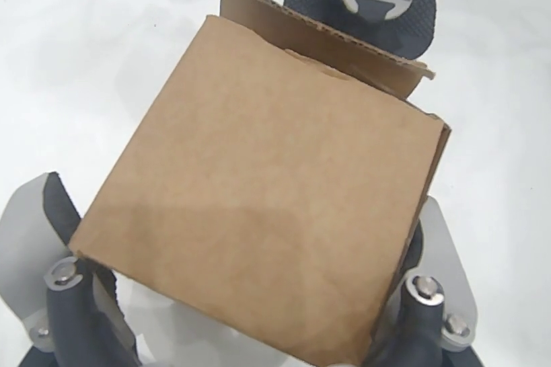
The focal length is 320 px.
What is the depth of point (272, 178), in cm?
9.6
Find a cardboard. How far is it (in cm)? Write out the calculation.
Position in the image: (264, 195)
Endpoints: (148, 112), (410, 234)
Apparent size = √((410 - 148)² + (234 - 112)²) = 289 px
True size ≈ 8.8 cm
Depth = focal length · true size / apparent size = 320 · 8.8 / 289 = 9.7 cm
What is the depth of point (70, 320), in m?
0.07
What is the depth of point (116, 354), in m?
0.07
